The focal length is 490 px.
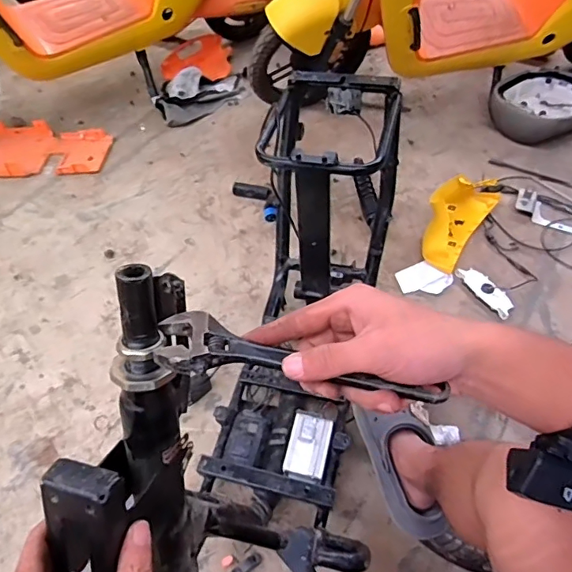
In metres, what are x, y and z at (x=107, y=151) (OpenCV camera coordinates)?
(-0.547, -0.412, 1.489)

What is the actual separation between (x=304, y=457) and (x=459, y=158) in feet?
3.456

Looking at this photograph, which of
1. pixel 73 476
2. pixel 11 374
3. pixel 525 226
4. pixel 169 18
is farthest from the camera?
pixel 169 18

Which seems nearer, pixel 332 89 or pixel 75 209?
pixel 332 89

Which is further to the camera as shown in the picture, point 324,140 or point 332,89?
point 324,140

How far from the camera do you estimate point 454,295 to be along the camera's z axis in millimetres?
1128

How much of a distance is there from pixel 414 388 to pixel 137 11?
1633 mm

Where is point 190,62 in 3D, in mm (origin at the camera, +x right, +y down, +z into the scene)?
(-353, -820, 1791)

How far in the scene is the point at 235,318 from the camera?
1093mm

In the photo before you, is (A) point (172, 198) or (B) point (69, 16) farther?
(B) point (69, 16)

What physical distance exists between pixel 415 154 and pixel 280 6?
56.5 centimetres

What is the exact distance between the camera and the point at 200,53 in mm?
1819

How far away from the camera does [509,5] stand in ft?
4.975

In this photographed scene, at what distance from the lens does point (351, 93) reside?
925 millimetres

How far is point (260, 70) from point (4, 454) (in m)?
1.172

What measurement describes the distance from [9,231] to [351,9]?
107.4cm

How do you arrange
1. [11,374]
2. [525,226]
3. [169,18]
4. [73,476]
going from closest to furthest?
[73,476] < [11,374] < [525,226] < [169,18]

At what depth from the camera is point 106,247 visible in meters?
1.223

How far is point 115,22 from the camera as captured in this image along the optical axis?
1.506 m

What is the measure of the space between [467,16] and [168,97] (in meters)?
0.968

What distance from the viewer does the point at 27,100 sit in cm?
171.8

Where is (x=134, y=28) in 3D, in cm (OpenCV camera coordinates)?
(-47.9, -81.6, 154.2)

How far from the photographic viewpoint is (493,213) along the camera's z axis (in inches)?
51.23
